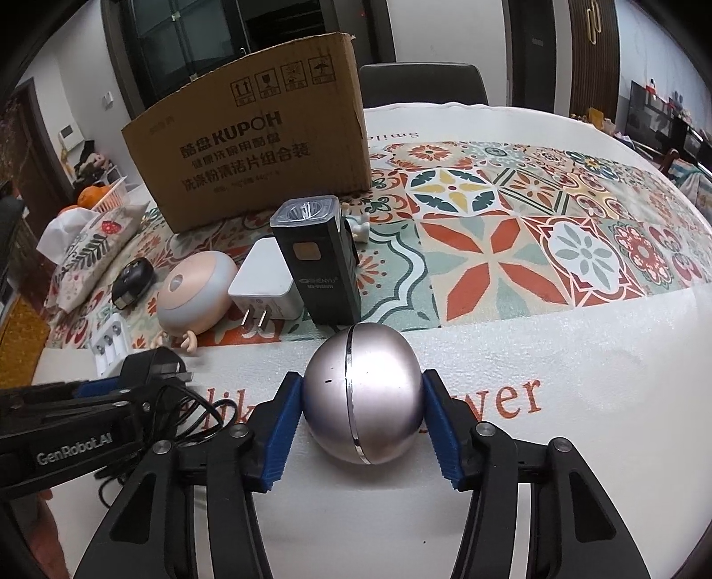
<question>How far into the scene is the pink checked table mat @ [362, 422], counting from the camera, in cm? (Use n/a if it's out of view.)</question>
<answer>n/a</answer>
<question>How far from the camera would you say the spot at pixel [449, 337] is, in cm?</question>
<answer>13.8 cm</answer>
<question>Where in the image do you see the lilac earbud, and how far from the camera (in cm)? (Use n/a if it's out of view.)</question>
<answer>n/a</answer>
<question>How far is the spot at pixel [356, 204] from where the picture was taken, in cm?</question>
<answer>23.0 cm</answer>
<question>Is a patterned mat visible?</question>
<answer>yes</answer>
